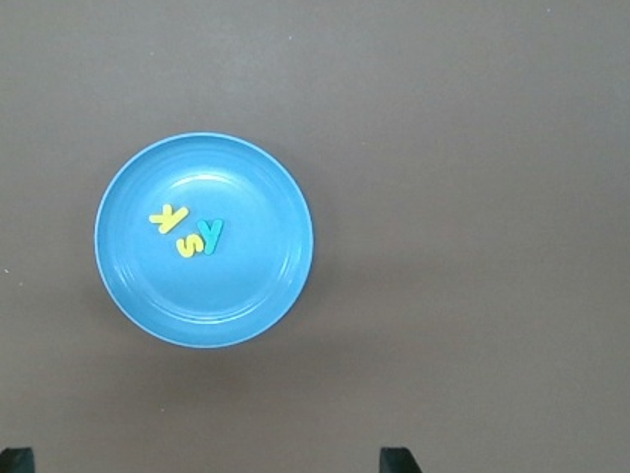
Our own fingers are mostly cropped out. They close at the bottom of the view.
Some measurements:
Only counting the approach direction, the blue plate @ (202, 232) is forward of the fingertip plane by 38.5 cm.
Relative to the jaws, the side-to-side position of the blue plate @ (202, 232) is 3.0 cm to the left.
